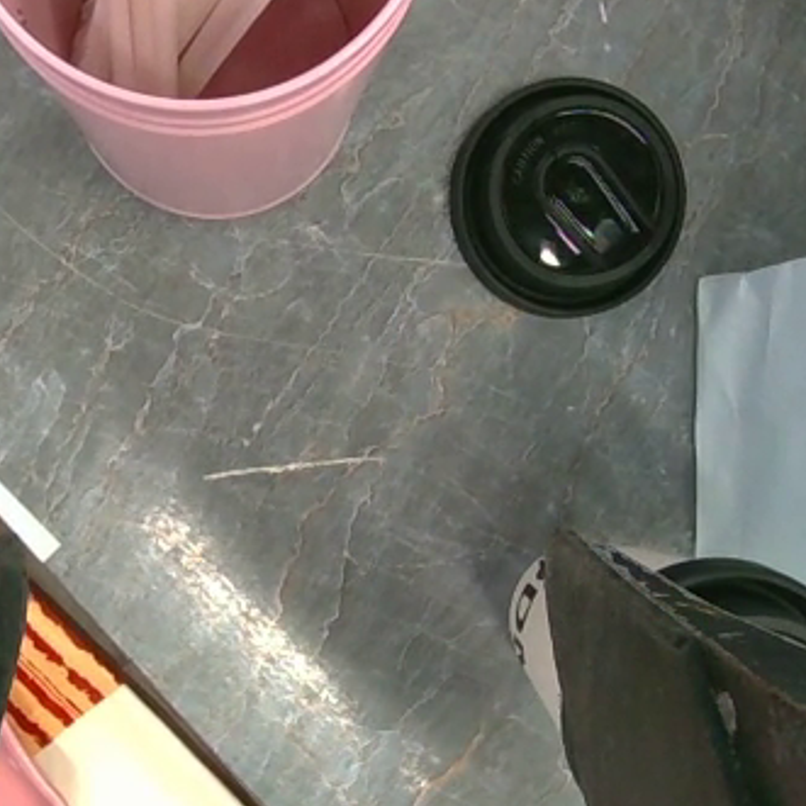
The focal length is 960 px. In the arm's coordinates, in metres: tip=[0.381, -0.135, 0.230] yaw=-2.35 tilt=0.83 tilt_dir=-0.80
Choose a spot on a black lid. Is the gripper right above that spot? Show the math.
Black lid: at (568, 181)
Going straight down, the gripper lands at: (281, 451)
Offset right in the picture ≈ 0.105 m
Offset up in the picture ≈ 0.099 m
Picture right, in the arm's axes = (cos(yaw), sin(yaw)) = (cos(-2.35), sin(-2.35)) = (-0.703, -0.711)
Picture up, in the arm's axes = (-sin(yaw), cos(yaw)) = (0.711, -0.703)
Move = offset right × picture right + offset up × picture up = 0.105 × (-0.703, -0.711) + 0.099 × (0.711, -0.703) = (-0.003, -0.144) m
New position = tip + move = (0.381, -0.135) + (-0.003, -0.144) = (0.378, -0.279) m
Distance to move = √((-0.003)² + (-0.144)²) = 0.144 m
Lined up (within 0.02 m)? 0.144 ≥ 0.02, so no
